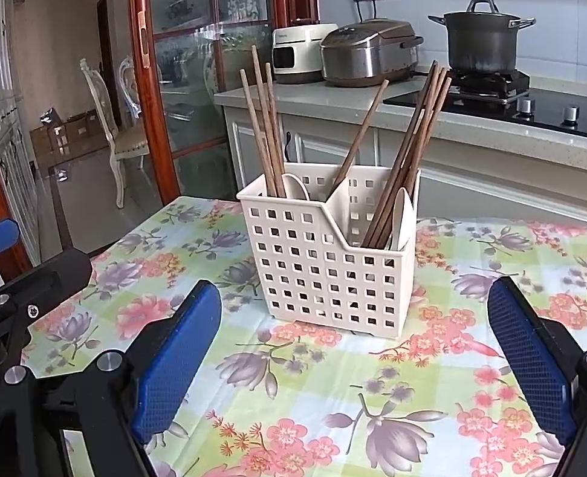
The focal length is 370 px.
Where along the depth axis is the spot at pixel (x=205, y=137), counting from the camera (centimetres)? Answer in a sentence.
The spot at pixel (x=205, y=137) is at a depth of 160.2 centimetres.

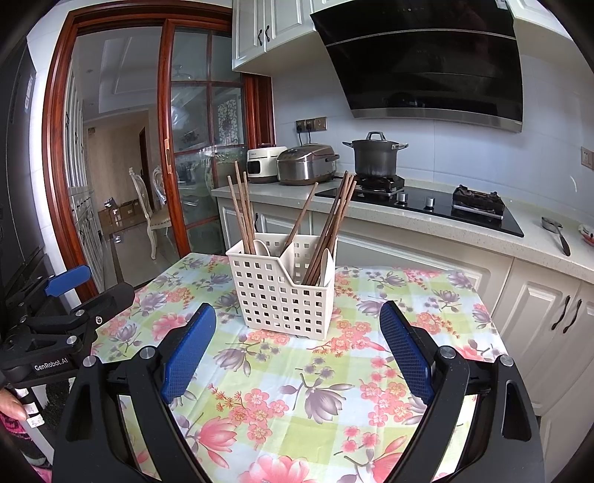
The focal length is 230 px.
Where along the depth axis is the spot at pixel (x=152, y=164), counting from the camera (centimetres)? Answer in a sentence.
The spot at pixel (x=152, y=164) is at a depth of 397.9 centimetres.

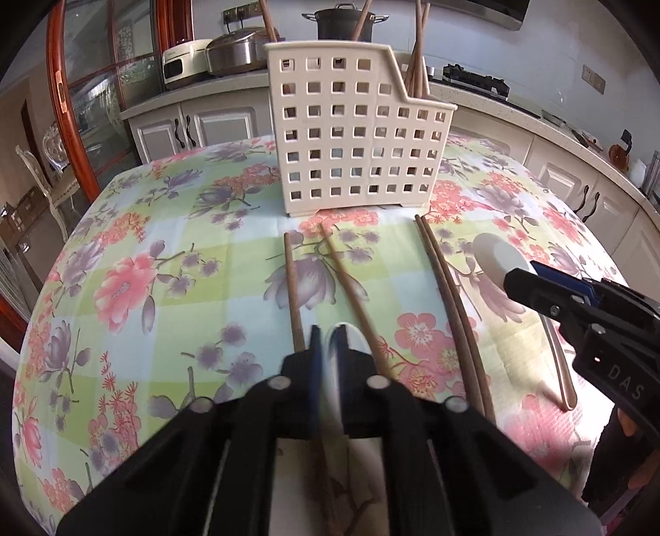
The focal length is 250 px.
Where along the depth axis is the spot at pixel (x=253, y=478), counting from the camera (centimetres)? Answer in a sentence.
The spot at pixel (x=253, y=478) is at a depth of 4.1 centimetres.

